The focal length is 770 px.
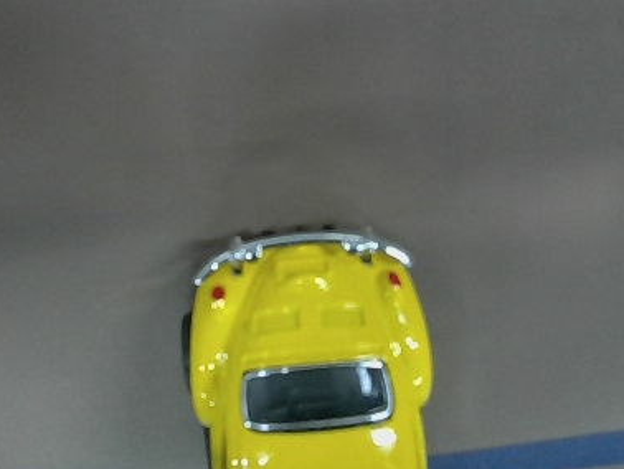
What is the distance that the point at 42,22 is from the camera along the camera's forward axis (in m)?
0.137

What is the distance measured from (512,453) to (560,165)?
70 millimetres

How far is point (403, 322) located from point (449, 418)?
0.153 feet

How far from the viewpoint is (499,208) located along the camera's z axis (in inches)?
6.28

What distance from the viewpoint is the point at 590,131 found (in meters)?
0.155

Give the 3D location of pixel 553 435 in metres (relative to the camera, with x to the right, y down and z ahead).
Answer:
(0.057, 0.047, 0.182)

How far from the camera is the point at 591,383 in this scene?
0.583 ft

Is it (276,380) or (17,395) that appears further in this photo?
(17,395)

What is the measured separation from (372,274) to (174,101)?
0.162 feet

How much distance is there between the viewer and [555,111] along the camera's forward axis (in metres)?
0.153

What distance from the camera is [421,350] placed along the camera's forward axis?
14.3cm

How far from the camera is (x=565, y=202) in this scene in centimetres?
16.0

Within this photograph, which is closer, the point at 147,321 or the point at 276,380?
the point at 276,380

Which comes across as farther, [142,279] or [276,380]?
[142,279]

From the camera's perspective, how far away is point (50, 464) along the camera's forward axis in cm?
17.2

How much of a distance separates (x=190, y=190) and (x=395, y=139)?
41 mm

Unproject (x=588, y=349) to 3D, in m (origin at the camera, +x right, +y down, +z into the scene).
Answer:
(0.061, 0.026, 0.174)

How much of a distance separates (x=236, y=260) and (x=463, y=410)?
68mm

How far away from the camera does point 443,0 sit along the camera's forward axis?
0.471 feet

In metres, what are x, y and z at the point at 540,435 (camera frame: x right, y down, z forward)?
(0.054, 0.047, 0.182)
